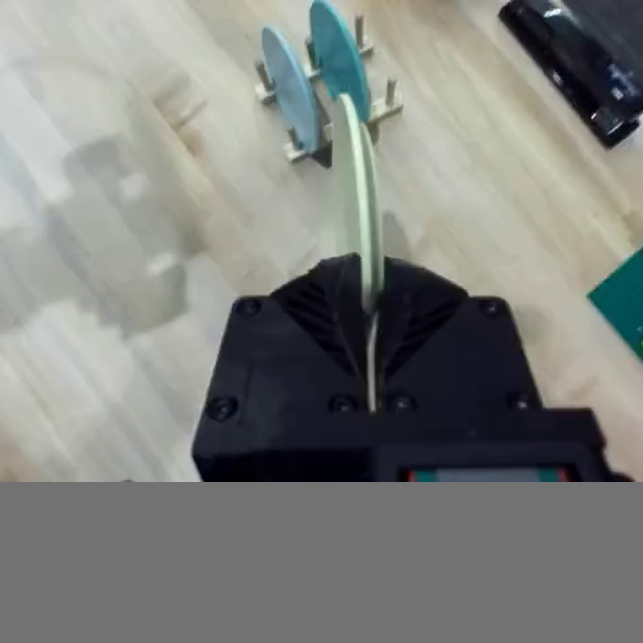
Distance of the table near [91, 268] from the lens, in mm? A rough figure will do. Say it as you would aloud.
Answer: Five hundred two millimetres.
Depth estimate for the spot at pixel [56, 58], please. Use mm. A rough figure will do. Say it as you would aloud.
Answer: Five hundred thirty millimetres.
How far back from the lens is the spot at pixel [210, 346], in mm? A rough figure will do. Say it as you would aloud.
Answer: Four hundred eighty-four millimetres.
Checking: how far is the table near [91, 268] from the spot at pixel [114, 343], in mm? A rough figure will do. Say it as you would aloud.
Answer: Seventy-seven millimetres.
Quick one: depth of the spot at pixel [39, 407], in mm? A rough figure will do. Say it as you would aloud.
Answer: Four hundred eighty-nine millimetres.
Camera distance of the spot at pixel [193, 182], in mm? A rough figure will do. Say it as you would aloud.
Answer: Five hundred four millimetres.
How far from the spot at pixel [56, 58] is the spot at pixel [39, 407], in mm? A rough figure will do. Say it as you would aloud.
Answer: Three hundred forty-nine millimetres.
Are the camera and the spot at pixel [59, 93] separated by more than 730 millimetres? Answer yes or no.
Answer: No.
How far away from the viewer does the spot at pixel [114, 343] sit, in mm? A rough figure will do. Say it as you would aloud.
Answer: Four hundred ninety-two millimetres.
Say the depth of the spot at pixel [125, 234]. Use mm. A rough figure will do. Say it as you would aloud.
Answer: Five hundred three millimetres.
